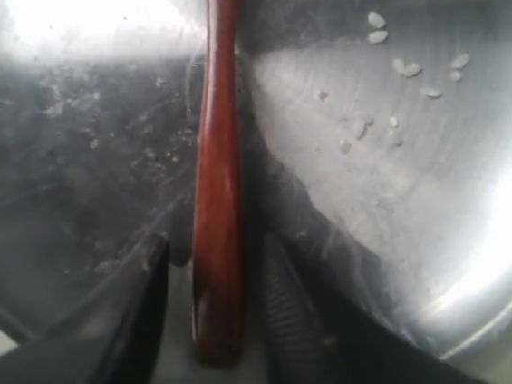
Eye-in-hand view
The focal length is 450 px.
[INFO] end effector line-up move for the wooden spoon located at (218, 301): left by 0.0 inches and down by 0.2 inches
